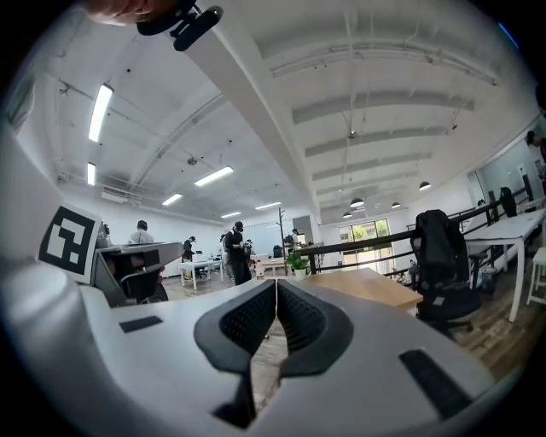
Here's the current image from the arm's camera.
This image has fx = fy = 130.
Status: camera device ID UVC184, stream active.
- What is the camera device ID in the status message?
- UVC184
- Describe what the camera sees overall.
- A wide fisheye view shows a large, bright room with a white ceiling, long lights, tables and several people in the background. A dark two-fingered gripper is at the bottom center, with a black-and-white square marker to the left. On the right there is a black office chair, a dark railing and a white table.
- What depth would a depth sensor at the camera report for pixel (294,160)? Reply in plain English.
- It's about 5.7 ft away.
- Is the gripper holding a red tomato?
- No, it isn't.
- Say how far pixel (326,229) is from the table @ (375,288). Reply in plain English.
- Estimated: 21.1 ft.
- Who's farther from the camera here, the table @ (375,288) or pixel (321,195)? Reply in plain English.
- That's pixel (321,195).
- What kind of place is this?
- A large indoor office or workshop space.
